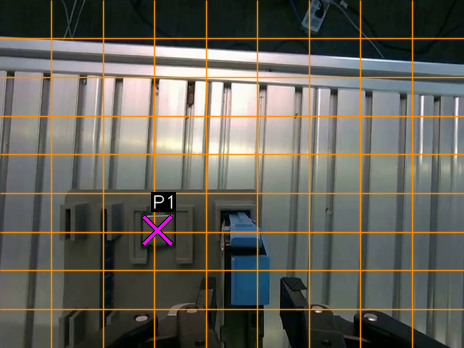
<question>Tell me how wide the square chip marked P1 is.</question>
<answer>0.032 meters</answer>
